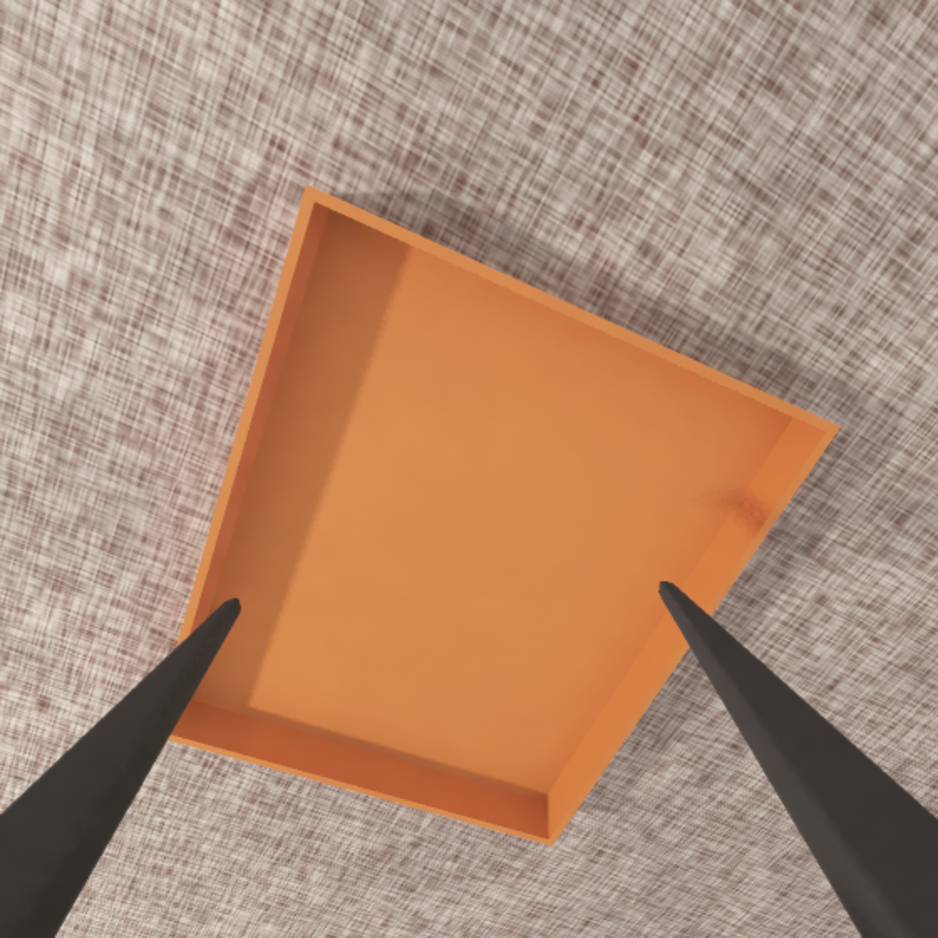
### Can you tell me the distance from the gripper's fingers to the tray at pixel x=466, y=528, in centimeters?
8.3 centimeters

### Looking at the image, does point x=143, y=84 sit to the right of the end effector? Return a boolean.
false

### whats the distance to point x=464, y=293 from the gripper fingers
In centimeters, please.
10.1 centimeters

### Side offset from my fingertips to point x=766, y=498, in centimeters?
right 11.2 centimeters

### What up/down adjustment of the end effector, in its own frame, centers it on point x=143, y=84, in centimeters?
up 11.8 centimeters

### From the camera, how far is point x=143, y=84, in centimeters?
15.4 centimeters

